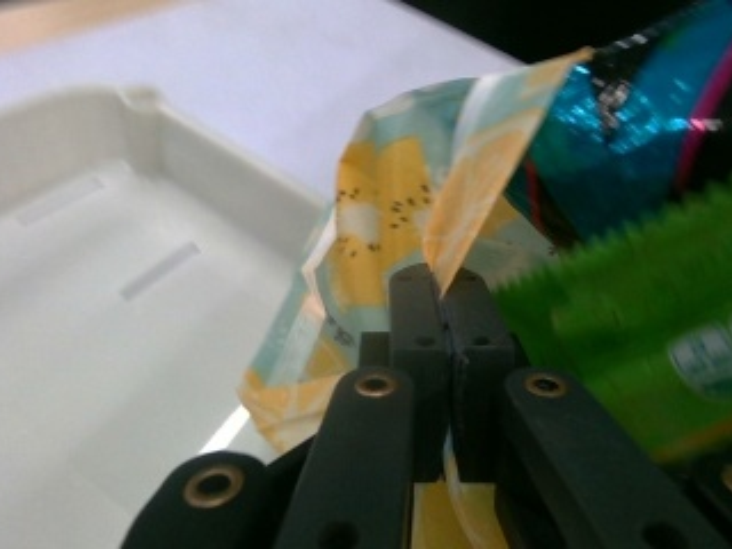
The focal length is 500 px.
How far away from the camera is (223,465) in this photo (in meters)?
0.061

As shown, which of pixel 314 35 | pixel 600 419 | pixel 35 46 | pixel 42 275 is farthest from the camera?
pixel 314 35

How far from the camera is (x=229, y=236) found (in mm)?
211

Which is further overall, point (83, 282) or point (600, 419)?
point (83, 282)

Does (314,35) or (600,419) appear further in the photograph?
(314,35)

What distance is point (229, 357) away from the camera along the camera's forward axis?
6.92 inches

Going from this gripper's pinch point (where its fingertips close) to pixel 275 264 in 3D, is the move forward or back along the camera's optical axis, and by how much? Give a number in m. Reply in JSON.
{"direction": "forward", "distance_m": 0.093}

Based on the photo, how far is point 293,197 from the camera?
7.45 inches

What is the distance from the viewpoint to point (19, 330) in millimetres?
167

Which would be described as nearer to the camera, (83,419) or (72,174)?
(83,419)

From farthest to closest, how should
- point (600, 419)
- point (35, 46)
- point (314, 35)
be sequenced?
point (314, 35) → point (35, 46) → point (600, 419)

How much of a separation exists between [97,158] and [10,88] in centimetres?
7.9

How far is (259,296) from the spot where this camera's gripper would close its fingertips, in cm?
9.9

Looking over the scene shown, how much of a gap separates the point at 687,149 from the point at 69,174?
0.222 metres

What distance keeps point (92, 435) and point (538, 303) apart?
135 mm

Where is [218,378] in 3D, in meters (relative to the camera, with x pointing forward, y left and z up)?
(0.170, 0.050, -0.035)

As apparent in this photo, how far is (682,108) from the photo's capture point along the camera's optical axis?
95mm

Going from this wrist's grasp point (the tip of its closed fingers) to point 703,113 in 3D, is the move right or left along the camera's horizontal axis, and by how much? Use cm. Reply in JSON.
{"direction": "right", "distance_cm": 5.1}

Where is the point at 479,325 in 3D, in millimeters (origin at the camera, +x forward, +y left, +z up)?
(84, -19, -9)

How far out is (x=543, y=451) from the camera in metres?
0.058

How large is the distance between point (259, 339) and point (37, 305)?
0.249 ft

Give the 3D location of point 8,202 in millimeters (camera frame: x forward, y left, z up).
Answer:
(197, 139, 28)

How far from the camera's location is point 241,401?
0.159 meters

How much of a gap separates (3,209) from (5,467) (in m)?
0.104

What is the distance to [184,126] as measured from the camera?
200 millimetres

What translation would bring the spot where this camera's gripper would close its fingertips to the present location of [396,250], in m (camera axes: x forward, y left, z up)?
(0.005, 0.007, 0.013)

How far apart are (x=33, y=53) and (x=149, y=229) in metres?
0.152
